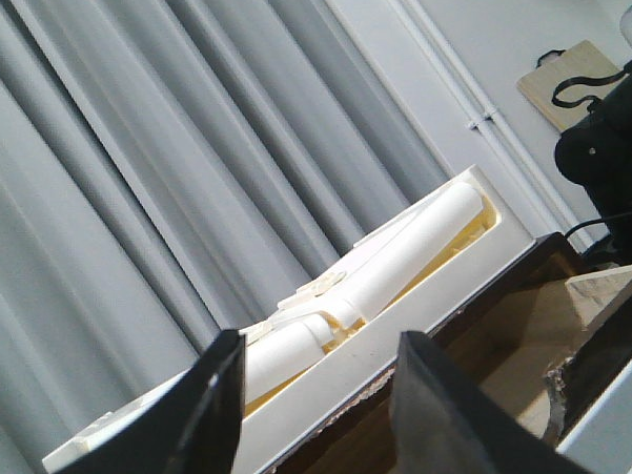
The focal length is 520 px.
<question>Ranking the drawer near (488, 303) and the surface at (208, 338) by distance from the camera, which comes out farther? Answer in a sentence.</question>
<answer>Of the drawer near (488, 303) and the surface at (208, 338), the one farther from the camera is the surface at (208, 338).</answer>
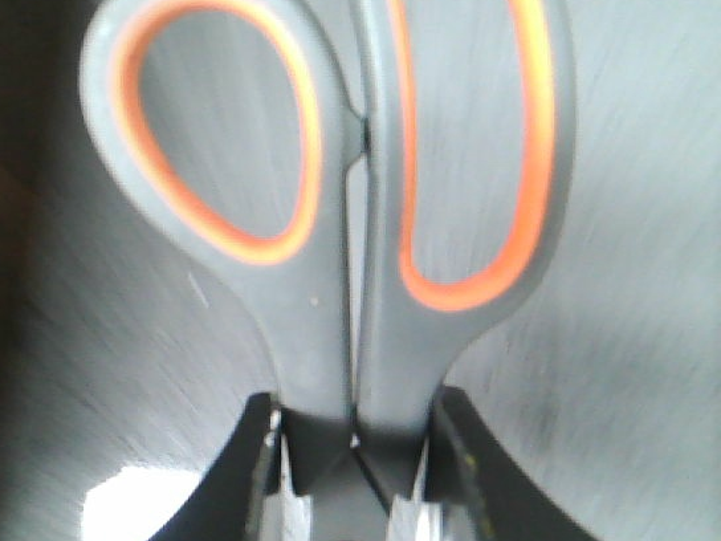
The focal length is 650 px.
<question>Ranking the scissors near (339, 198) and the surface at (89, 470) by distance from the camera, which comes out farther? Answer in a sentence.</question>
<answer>Of the scissors near (339, 198) and the surface at (89, 470), the one farther from the camera is the surface at (89, 470).</answer>
